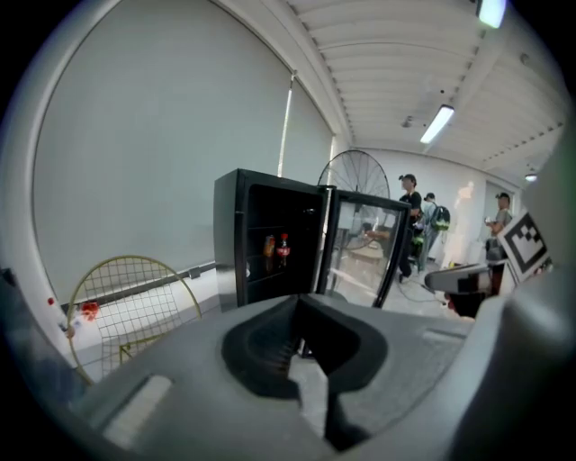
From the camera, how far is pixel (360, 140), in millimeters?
2475 mm
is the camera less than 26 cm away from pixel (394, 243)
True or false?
False
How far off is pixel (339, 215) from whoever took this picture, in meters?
0.511 m
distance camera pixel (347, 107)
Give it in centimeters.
167.8 cm
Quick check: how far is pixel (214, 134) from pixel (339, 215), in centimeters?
84.0 cm
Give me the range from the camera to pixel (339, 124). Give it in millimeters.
1906 mm
